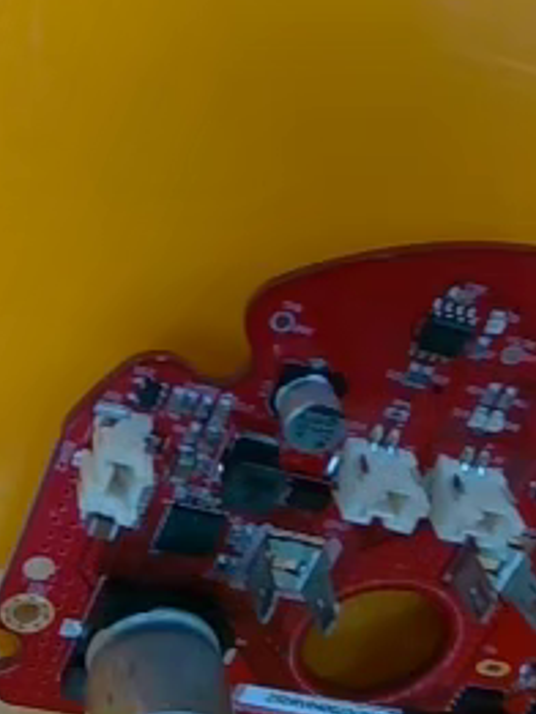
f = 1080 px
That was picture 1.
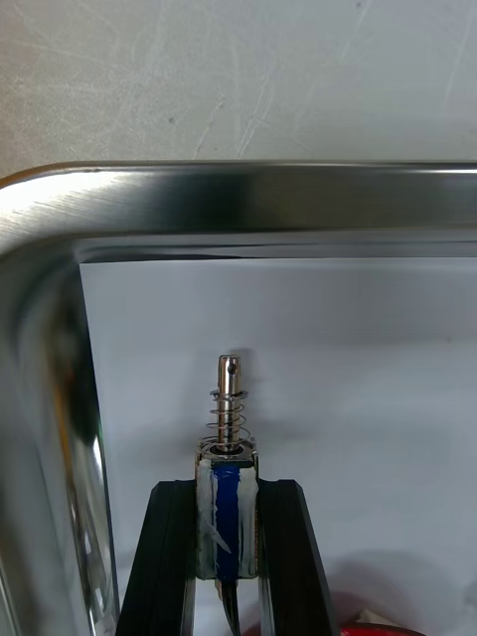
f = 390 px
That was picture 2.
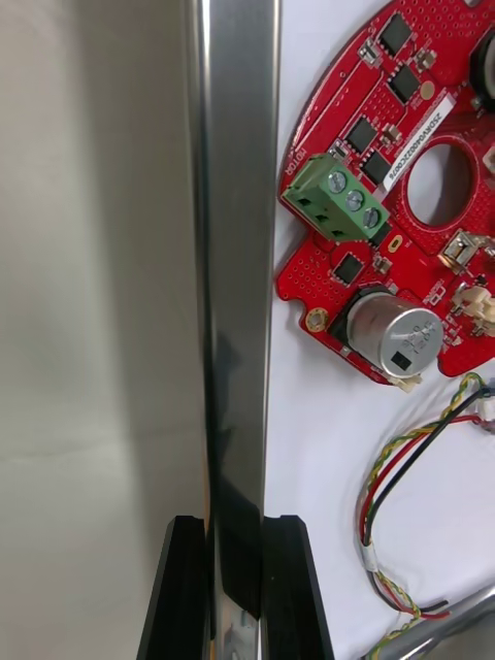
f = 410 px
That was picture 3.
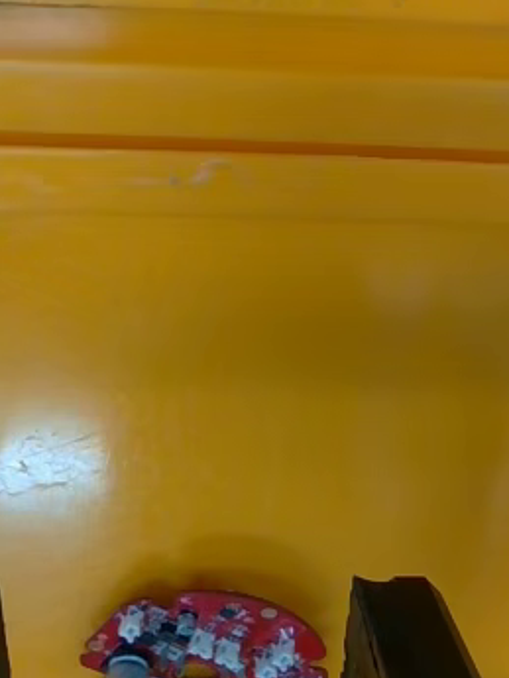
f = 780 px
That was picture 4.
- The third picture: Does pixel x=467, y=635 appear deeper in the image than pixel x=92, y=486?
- Yes.
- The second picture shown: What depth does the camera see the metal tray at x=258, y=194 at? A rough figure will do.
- Approximately 7 cm.
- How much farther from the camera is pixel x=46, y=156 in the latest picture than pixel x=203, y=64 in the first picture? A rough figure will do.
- 5 cm.
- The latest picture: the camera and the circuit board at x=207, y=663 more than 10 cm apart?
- Yes.
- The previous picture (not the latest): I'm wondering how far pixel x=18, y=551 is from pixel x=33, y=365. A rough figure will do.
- Approximately 6 cm.
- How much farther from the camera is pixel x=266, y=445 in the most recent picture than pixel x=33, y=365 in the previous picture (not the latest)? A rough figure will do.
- 18 cm.
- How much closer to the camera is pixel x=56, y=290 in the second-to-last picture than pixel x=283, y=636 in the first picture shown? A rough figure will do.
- 4 cm.
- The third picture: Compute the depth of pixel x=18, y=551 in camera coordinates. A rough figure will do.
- Approximately 12 cm.
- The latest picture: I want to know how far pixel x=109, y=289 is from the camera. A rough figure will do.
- Approximately 24 cm.
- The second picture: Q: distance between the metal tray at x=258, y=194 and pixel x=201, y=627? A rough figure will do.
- Approximately 15 cm.
